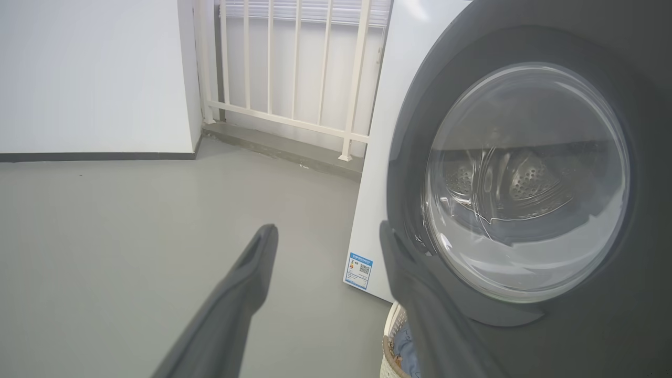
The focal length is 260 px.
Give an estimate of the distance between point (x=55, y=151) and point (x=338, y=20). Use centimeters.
166.8 centimeters.

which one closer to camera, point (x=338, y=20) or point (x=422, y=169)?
Point (x=422, y=169).

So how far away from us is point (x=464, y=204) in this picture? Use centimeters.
55.9 centimeters.

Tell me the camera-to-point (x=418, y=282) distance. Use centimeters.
7.1 centimeters.

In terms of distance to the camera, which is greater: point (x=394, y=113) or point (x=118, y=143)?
Point (x=118, y=143).

